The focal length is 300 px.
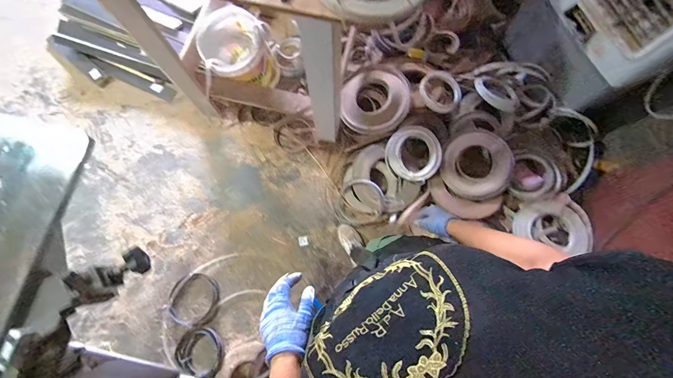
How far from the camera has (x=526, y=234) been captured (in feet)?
4.452

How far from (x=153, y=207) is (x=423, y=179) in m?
1.339

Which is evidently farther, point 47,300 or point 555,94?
point 555,94

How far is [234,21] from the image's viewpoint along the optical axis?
138.1cm

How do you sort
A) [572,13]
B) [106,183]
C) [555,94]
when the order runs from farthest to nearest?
[106,183]
[555,94]
[572,13]

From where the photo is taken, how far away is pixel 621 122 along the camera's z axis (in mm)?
1261

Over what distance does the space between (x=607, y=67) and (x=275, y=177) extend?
1425 mm

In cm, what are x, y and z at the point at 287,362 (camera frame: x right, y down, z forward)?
(-7.2, 25.1, 43.7)

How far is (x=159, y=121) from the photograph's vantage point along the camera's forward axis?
162.8cm

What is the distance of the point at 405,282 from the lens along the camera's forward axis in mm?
322

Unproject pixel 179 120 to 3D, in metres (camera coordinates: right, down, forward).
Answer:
(-0.842, -0.368, 1.612)

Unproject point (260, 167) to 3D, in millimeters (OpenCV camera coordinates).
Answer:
(-387, -109, 1538)

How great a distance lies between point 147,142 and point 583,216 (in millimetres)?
2114

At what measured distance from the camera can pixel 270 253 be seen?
1456mm

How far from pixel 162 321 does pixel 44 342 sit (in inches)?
38.06

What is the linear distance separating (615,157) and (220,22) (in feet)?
6.383

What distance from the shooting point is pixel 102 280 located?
0.568 meters

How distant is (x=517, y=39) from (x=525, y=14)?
11.1 centimetres

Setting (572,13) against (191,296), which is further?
(191,296)

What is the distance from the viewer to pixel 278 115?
154.1 centimetres

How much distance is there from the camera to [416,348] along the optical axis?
257mm

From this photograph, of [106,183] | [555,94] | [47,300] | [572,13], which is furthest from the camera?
[106,183]

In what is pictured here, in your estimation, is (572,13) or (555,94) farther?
(555,94)
